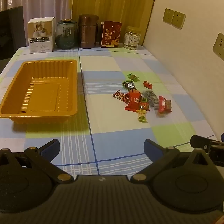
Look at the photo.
### What's the depth to the spot at pixel (96, 129)? No need to be exact.
Around 336 mm.

### Along the viewing direction, how far away is the empty orange plastic tray seen at (11, 110)? No need to be exact.
Around 273 mm.

### I'd like the distance from the camera to the candy jar seen at (132, 38). No need to be exact.
Around 680 mm.

### For this image, determine the depth of the spot at pixel (99, 97). No need to be exact.
Around 413 mm.

### Which is farther away in this picture, the white box seen at (41, 35) or the red box seen at (110, 34)?
The red box.

### In this picture, how far from the camera is the brown canister seen at (88, 31)? No need to be exact.
Around 584 mm.

### Answer this for the image: the spot at pixel (14, 62) closer to the camera than the spot at pixel (91, 147)? (Y/N)
N.

